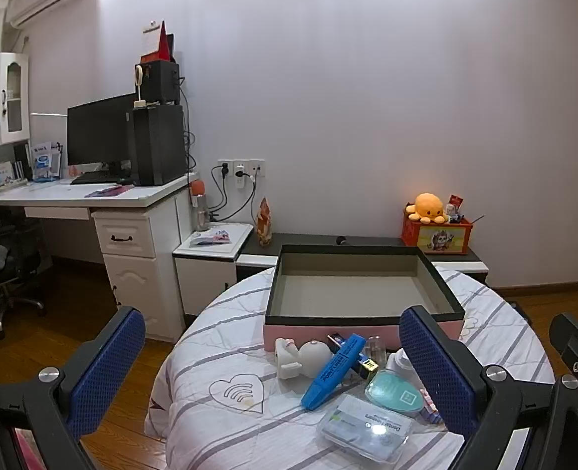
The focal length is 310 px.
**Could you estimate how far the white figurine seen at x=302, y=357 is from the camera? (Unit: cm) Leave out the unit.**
33.2

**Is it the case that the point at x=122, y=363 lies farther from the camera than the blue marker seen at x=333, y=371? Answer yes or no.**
no

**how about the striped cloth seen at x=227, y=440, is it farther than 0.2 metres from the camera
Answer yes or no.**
yes

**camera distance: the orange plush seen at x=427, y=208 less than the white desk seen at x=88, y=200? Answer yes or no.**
no

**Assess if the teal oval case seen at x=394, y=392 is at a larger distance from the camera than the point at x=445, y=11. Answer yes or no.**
no

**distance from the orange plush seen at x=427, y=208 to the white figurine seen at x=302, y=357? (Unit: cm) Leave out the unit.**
120.9

